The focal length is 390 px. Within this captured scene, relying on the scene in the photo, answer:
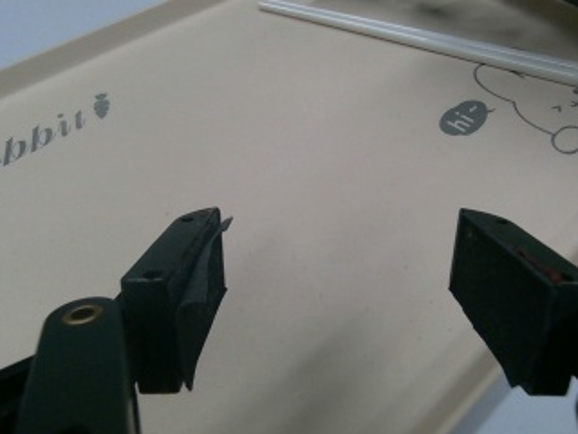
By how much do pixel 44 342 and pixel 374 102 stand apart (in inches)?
7.40

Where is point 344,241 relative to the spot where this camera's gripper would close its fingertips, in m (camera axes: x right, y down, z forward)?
(0.010, 0.003, 0.051)

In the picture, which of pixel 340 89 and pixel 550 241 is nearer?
pixel 550 241

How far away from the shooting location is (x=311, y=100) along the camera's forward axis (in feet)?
0.696

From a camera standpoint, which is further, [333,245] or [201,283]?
[333,245]

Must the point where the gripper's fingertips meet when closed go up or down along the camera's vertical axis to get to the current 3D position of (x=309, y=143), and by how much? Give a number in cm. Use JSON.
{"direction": "up", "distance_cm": 4.4}

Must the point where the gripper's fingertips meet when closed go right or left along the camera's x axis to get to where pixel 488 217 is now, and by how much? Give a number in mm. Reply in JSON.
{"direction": "right", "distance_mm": 33}

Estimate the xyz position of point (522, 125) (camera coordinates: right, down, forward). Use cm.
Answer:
(11.9, -4.7, 19.5)

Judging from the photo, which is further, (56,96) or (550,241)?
(56,96)

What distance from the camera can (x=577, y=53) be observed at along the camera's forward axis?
0.221 meters

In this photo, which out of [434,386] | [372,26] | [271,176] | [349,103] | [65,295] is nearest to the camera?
[434,386]

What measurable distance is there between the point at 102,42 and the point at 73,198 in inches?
4.39

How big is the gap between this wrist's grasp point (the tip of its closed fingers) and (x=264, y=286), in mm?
52

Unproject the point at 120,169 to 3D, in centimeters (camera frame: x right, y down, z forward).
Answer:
(-8.1, -2.3, 19.2)

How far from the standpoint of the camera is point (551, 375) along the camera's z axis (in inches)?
2.77

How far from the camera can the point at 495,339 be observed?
0.271 ft

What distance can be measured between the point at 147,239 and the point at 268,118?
0.087 meters

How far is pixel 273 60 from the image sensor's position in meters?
0.232

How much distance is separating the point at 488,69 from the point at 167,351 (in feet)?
0.751

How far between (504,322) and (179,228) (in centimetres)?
7.2

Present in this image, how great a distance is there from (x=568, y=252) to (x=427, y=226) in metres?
0.057

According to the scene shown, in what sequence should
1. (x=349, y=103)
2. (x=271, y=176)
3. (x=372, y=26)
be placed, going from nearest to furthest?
(x=271, y=176), (x=349, y=103), (x=372, y=26)

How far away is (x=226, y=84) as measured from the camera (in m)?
0.222

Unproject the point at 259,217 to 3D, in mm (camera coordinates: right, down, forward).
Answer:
(-13, 0, 173)

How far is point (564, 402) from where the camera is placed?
0.407ft

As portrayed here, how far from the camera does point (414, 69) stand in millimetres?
222

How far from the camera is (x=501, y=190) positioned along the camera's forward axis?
175 mm
